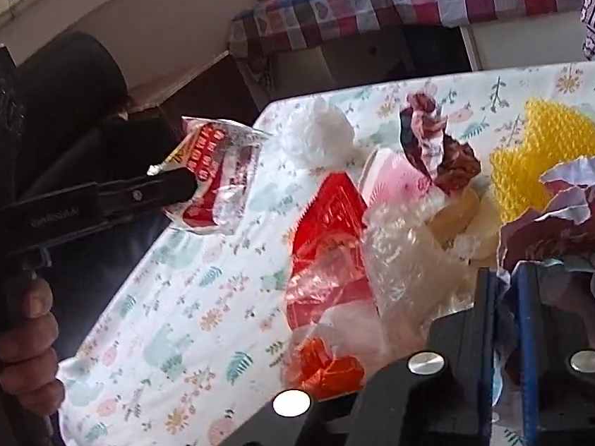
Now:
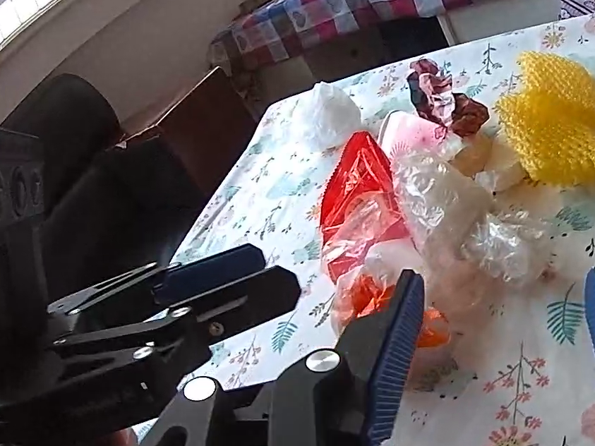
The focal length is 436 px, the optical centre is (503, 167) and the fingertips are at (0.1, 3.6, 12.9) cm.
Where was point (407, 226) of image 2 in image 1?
[371, 288]
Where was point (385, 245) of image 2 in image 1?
[342, 310]
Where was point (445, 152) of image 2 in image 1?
[424, 209]
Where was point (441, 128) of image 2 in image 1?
[425, 179]
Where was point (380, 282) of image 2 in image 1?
[330, 352]
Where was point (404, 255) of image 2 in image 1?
[363, 322]
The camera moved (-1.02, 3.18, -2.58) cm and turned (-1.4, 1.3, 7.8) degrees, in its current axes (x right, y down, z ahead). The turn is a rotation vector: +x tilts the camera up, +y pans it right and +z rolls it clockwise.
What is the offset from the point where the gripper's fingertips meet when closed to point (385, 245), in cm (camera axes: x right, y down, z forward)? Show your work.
In image 1: (342, 310)
Lens distortion: too large to triangulate
Estimated depth ≈ 20.7 cm
Right of the camera ≈ -5.9 cm
Down from the camera ≈ 3.9 cm
From the fingertips = (right, down, depth) - fingertips = (-5.9, 3.9, 20.7) - (0.1, 3.6, 12.9) = (-6.0, 0.3, 7.8) cm
Between the fingers? no
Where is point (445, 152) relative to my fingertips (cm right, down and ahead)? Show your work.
In image 1: (424, 209)
Lens distortion: small
Without the rotation = (424, 209) rotated by (1.4, -1.3, -7.8) degrees = (420, 209)
Disparity in y = 209 - 152 = 57 px
Pixels from centre = 209 - 167 = 42 px
Depth = (focal length * move down - pixels from centre * move ahead) / disparity = (436 * 3.18 - 42 * (-2.58)) / 57 = (1386.48 - (-108.36)) / 57 = 1494.84 / 57 = 26.2 cm
Right of the camera = (x - centre x) * depth / focal length = (445 - 503) * 26.2 / 436 = -3.5 cm
Down from the camera = (y - centre y) * depth / focal length = (152 - 167) * 26.2 / 436 = -0.9 cm
From the fingertips = (right, down, depth) - fingertips = (-3.5, -0.9, 26.2) - (0.1, 3.6, 12.9) = (-3.6, -4.5, 13.3) cm
Between the fingers? no
